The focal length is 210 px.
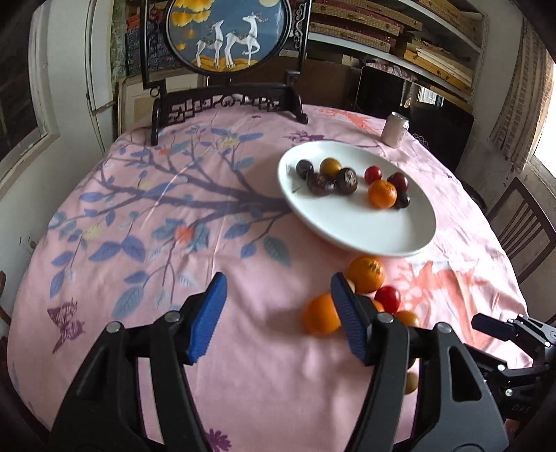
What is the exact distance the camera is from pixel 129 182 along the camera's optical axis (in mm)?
296

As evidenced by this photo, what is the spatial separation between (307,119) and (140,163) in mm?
414

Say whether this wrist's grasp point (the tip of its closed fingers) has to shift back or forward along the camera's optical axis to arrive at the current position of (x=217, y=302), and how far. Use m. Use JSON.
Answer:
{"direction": "back", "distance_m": 0.028}

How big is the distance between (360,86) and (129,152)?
1.168 m

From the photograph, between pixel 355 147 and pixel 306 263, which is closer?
pixel 306 263

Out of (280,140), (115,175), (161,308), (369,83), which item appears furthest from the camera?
(369,83)

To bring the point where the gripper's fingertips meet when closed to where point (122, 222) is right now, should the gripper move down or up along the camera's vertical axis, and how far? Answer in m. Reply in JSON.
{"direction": "up", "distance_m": 0.032}

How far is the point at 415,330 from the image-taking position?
0.223 ft

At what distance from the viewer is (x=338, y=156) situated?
0.371 metres

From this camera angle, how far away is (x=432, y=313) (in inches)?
7.53

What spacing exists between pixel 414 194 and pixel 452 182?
24.7cm

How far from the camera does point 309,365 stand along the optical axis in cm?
15.3

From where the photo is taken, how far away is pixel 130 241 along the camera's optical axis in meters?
0.217

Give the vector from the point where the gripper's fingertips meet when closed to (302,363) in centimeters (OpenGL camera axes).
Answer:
(2.1, -8.9, -2.4)

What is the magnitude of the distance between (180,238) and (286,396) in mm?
200

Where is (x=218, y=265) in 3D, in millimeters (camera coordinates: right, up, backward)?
(-62, -47, -213)

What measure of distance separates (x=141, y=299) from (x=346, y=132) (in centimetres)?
55.8

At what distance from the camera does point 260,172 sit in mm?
331

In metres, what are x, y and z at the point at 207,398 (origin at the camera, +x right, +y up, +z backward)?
(-0.058, -0.144, -0.121)

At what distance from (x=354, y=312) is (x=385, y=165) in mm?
355

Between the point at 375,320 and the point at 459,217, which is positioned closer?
the point at 375,320

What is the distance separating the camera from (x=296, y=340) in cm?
17.0

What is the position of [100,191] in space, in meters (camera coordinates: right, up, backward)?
(-0.305, 0.051, -0.271)

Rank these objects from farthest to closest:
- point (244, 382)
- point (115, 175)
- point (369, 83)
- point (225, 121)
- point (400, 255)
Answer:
point (369, 83), point (225, 121), point (115, 175), point (400, 255), point (244, 382)

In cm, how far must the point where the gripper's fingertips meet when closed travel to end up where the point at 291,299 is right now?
8.0

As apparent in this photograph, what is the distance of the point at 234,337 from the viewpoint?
16.5 centimetres

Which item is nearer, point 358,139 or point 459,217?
point 459,217
